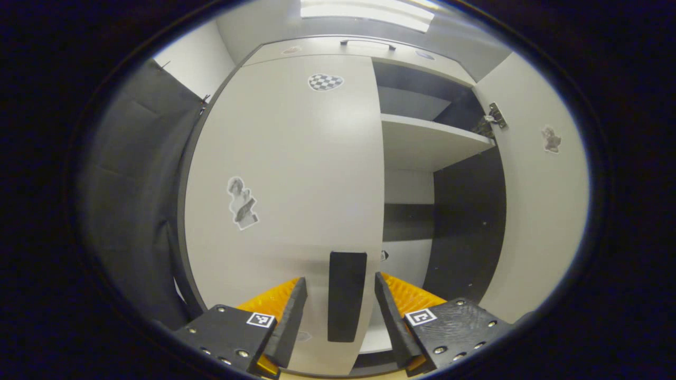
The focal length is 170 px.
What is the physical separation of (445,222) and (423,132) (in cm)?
30.1

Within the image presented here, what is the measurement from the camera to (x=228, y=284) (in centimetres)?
14.9

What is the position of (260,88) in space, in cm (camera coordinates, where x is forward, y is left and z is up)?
(18.5, 11.5, 17.6)

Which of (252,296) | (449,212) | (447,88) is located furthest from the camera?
(449,212)

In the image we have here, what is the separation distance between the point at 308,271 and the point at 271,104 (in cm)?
23.2

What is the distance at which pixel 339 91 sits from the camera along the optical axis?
184mm

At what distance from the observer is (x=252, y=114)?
178mm

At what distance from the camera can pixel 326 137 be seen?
174mm

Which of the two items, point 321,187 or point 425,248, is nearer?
point 321,187

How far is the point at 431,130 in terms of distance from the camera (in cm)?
21.4

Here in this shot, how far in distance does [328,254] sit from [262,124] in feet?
0.61

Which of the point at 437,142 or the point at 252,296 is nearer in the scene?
the point at 252,296

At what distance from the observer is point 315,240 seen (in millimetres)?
160

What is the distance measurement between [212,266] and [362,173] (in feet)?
0.74

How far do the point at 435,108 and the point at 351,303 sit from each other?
506 millimetres

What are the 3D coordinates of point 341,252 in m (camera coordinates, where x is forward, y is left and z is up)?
(0.126, -0.003, -0.054)

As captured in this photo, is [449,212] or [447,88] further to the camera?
[449,212]

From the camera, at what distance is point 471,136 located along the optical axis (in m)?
0.20

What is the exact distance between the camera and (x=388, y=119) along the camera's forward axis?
205 mm

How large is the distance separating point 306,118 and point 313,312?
0.26 meters

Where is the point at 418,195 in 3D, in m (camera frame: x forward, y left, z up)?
(0.458, -0.237, -0.009)

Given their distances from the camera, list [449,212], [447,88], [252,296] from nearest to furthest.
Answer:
[252,296]
[447,88]
[449,212]

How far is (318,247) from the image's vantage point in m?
0.16
